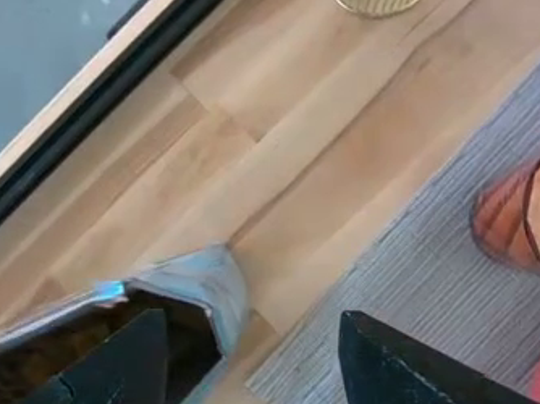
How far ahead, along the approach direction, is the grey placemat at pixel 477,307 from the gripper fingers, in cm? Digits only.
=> 23.5
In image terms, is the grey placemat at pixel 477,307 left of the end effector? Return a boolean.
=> false
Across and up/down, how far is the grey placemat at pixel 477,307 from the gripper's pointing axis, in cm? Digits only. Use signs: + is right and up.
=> [18.0, -11.5]
